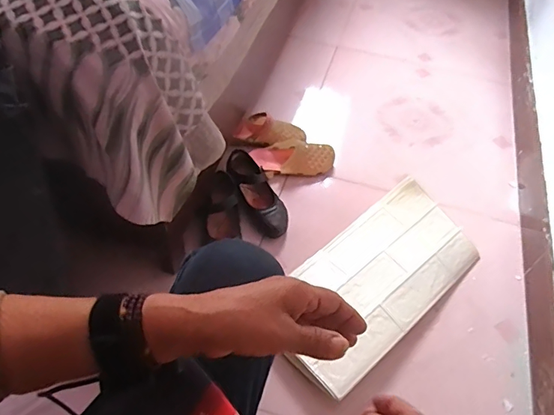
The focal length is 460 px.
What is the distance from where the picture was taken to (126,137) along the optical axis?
2.105 ft

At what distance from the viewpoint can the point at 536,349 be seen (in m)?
0.904

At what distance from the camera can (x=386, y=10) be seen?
1.732m

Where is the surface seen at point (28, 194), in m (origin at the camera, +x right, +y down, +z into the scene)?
(-0.361, -0.020, 0.668)

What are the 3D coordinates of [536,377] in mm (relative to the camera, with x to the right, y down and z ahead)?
(489, 320, 874)

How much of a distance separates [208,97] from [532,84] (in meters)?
0.971

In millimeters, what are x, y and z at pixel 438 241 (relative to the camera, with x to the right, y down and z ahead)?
(363, 76, 1036)

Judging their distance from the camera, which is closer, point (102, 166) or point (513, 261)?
point (102, 166)

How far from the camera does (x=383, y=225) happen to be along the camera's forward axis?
104.5cm

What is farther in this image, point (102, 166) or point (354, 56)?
point (354, 56)

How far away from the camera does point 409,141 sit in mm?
1287

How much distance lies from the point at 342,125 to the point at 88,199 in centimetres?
80.6

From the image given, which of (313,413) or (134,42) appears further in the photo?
(313,413)

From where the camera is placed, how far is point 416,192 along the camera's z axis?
1.090 meters

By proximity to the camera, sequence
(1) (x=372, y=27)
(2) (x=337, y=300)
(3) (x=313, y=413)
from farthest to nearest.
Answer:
(1) (x=372, y=27), (3) (x=313, y=413), (2) (x=337, y=300)

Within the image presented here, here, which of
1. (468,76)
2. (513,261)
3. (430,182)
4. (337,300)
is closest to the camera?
(337,300)

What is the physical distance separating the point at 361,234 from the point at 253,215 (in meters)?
0.247

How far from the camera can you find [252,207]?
41.30 inches

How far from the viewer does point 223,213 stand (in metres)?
1.032

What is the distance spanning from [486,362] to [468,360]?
3.3 cm

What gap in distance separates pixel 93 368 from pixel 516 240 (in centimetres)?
103.9

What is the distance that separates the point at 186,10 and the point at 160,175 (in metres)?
0.260

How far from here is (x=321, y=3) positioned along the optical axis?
5.470 ft
